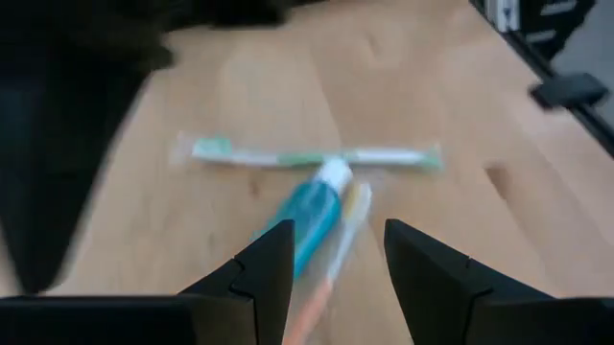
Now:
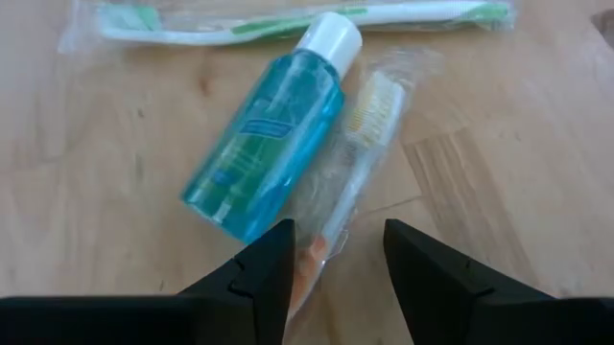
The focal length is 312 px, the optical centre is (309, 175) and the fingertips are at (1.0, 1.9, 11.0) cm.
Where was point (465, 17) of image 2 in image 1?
[415, 165]
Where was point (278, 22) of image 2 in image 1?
[303, 158]
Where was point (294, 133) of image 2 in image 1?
[312, 227]
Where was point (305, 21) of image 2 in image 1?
[321, 159]
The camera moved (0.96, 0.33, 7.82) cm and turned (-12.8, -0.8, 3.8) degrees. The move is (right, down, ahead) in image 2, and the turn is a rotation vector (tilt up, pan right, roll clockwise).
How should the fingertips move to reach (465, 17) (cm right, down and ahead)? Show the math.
In image 1: (415, 165)
Lens distortion: small
With the camera's turn undone = (415, 165) rotated by (12.8, 0.8, -3.8) degrees = (420, 86)
Shift in y = 86 - 17 = 69 px
Pixels from centre = 86 - 175 = -89 px
Depth = (focal length · move down - pixels from centre · move ahead) / shift = (312 · 0.33 - (-89) · 7.82) / 69 = (102.96 - (-695.98)) / 69 = 798.94 / 69 = 11.6 cm
Right of the camera ≈ 5.9 cm
Down from the camera ≈ -6.0 cm
Offset = (right, down, depth) - fingertips = (5.9, -6.0, 11.6) - (1.0, 1.9, 11.0) = (4.9, -7.9, 0.6) cm
Between the fingers? no
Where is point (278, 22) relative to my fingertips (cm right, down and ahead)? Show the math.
In image 1: (303, 158)
Lens distortion: small
With the camera's turn undone = (303, 158) rotated by (12.8, 0.8, -3.8) degrees = (304, 86)
Shift in y = 86 - 22 = 64 px
Pixels from centre = 86 - 175 = -89 px
Depth = (focal length · move down - pixels from centre · move ahead) / shift = (312 · 0.33 - (-89) · 7.82) / 64 = (102.96 - (-695.98)) / 64 = 798.94 / 64 = 12.5 cm
Right of the camera = (x - centre x) · depth / focal length = (278 - 309) · 12.5 / 312 = -1.2 cm
Down from the camera = (y - centre y) · depth / focal length = (22 - 175) · 12.5 / 312 = -6.1 cm
Offset = (right, down, depth) - fingertips = (-1.2, -6.1, 12.5) - (1.0, 1.9, 11.0) = (-2.2, -8.0, 1.5) cm
Between the fingers? no
